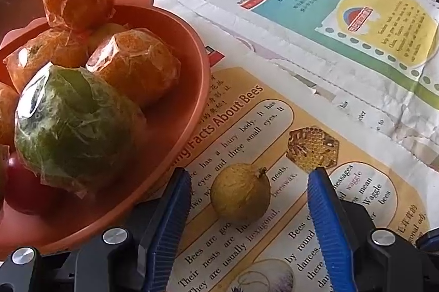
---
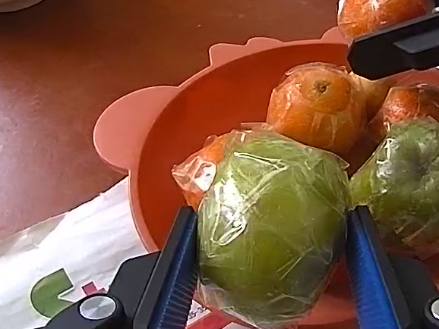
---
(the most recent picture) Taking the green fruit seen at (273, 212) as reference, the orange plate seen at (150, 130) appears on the left side in the photo.
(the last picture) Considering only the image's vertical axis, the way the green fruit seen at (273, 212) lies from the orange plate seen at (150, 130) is down.
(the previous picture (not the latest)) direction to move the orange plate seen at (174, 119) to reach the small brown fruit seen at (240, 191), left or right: right
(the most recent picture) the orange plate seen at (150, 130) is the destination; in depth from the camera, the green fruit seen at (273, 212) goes farther
